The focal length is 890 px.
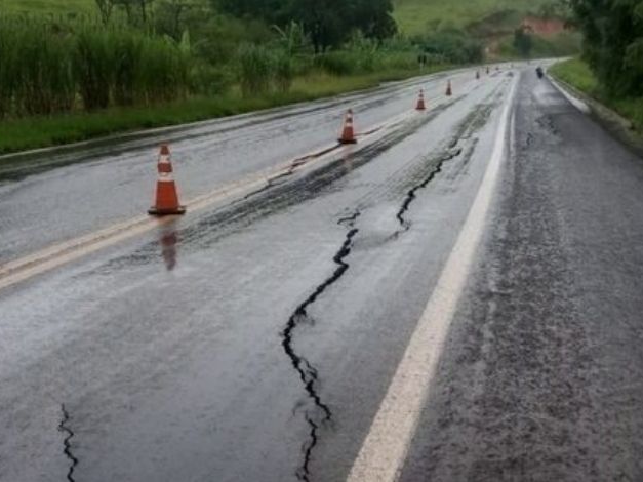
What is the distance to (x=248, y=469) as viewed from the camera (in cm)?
354

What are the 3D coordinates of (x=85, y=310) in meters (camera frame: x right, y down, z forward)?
(-1.53, 0.45, 5.73)

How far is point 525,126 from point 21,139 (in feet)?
37.6

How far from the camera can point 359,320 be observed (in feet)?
18.2

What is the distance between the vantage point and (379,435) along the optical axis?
12.6ft

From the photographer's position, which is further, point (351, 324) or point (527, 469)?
point (351, 324)

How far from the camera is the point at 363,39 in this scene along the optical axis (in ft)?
241

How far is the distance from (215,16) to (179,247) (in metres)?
60.0

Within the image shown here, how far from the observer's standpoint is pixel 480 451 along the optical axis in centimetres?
374

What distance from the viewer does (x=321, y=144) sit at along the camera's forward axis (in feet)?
56.1

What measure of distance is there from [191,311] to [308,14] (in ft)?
214

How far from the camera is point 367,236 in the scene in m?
8.17

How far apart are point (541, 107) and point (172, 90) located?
11.9m

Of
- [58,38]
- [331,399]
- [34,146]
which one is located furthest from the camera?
[58,38]

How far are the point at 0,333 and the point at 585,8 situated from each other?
2815 centimetres

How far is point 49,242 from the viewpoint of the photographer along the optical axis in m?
7.92

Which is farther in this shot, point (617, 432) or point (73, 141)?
point (73, 141)

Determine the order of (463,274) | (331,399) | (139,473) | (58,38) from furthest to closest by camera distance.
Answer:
(58,38), (463,274), (331,399), (139,473)

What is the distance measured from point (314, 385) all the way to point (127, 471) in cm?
119

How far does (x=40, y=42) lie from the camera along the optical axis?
64.0 ft

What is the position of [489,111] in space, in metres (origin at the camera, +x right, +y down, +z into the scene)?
(5.12, -3.95, 27.19)

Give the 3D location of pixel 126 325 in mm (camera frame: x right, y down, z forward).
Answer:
(-1191, 517, 5411)

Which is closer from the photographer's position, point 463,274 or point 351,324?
point 351,324
